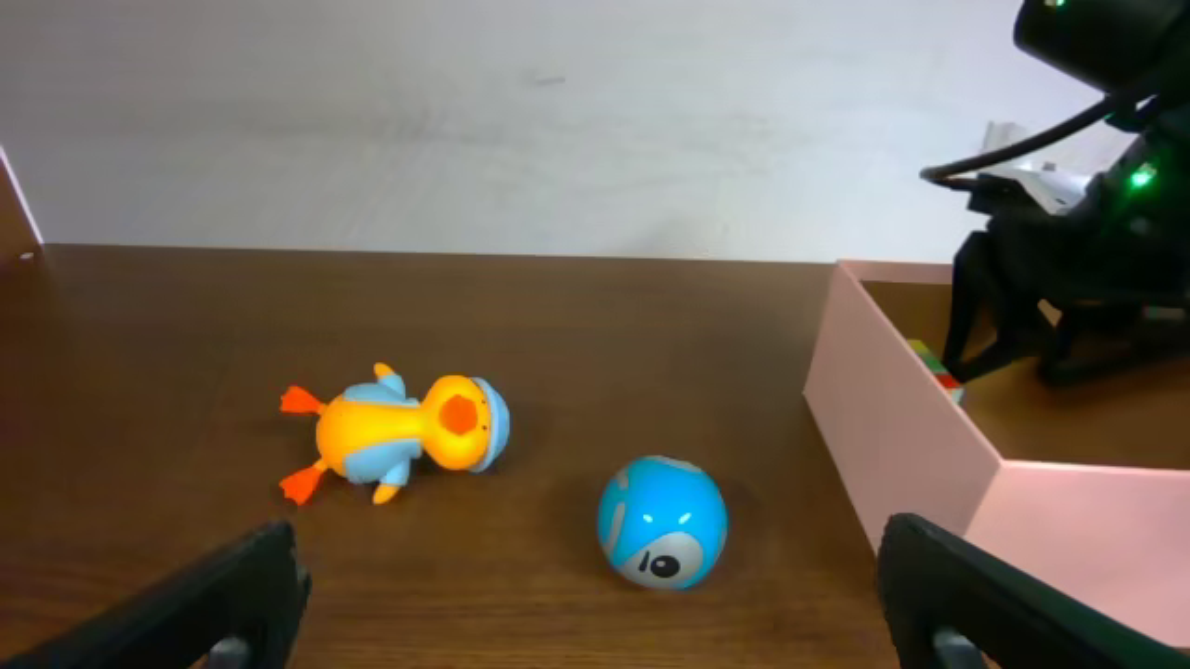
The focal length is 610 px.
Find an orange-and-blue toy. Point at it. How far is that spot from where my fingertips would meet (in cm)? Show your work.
Where the fingertips would meet: pixel (591, 549), depth ≈ 9.5 cm
Orange-and-blue toy: pixel (378, 426), depth ≈ 31.1 cm
Ahead = object depth - fingertip depth = 31.1 - 9.5 = 21.6 cm
Right of the fingertips ≈ -11.2 cm
Down from the fingertips ≈ 1.3 cm
Distance = √(ahead² + right² + down²) = √(21.6² + (-11.2)² + 1.3²) = 24.4 cm
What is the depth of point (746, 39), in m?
0.523
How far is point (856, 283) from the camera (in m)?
0.344
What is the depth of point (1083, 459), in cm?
36.3
